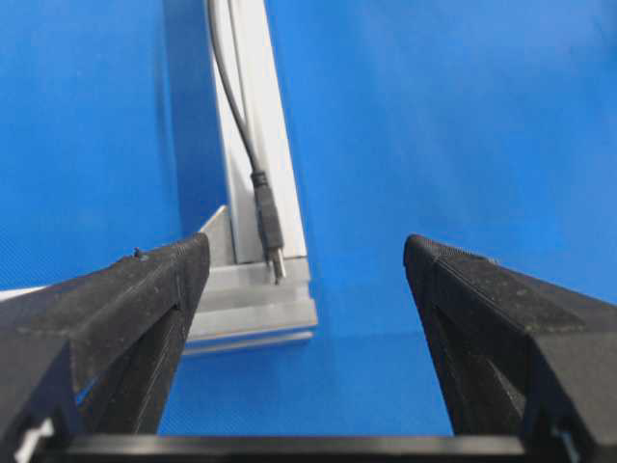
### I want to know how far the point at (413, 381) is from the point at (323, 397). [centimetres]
The distance is about 3.9cm.

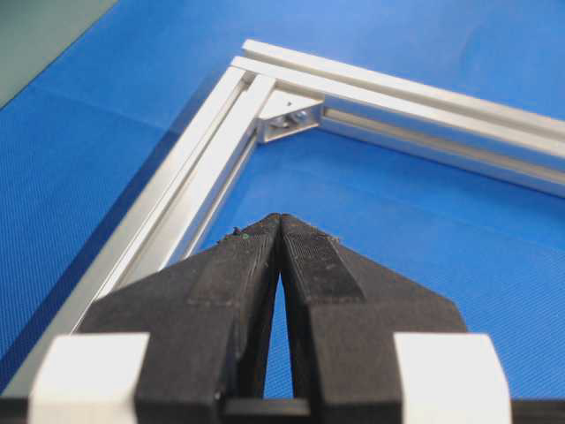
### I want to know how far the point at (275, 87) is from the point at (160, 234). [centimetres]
The distance is about 11.0cm.

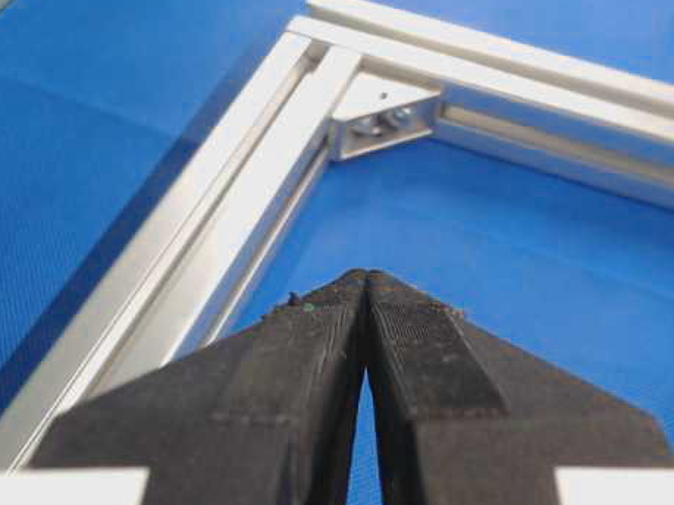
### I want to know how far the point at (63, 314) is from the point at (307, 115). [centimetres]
The distance is about 8.7cm.

